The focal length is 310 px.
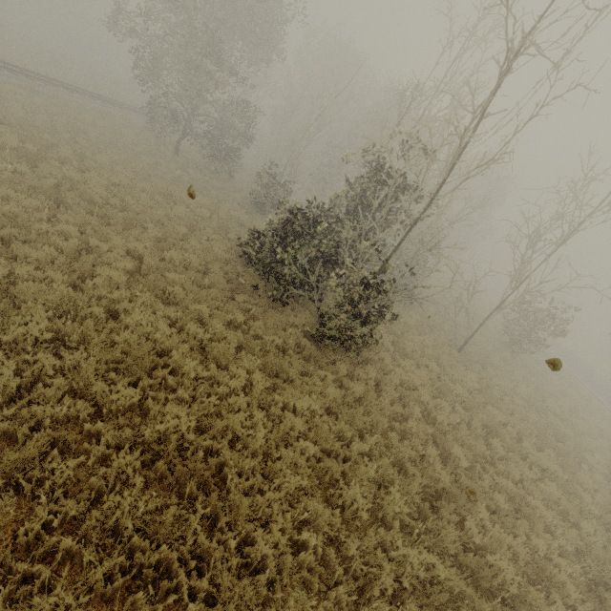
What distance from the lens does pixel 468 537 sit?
648cm

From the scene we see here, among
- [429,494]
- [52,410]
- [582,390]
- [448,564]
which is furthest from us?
[582,390]

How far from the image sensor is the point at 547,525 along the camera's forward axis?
8023 millimetres

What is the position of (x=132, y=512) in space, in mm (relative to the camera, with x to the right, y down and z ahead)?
(-2295, 2738, 4047)

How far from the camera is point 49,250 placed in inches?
284

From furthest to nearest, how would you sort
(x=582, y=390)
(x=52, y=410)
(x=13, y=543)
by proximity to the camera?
(x=582, y=390), (x=52, y=410), (x=13, y=543)

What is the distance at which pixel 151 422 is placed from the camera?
207 inches

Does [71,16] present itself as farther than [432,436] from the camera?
Yes

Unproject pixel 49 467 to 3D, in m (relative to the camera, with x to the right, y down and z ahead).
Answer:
(-3.35, 2.11, 3.99)

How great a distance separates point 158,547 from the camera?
412 centimetres

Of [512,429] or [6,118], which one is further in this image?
[6,118]

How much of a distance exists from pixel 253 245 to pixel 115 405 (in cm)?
665

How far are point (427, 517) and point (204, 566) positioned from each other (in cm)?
450

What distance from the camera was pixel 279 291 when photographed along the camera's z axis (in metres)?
10.5

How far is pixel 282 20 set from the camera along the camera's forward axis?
2084 cm

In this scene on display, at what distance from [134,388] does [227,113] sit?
888 inches

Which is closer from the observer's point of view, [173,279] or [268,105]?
[173,279]

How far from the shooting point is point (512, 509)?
777cm

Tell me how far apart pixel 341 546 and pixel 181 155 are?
27.7 m

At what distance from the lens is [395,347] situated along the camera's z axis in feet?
41.0

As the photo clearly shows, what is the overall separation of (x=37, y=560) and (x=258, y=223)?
16.3 m

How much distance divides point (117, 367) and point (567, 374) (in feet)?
98.6
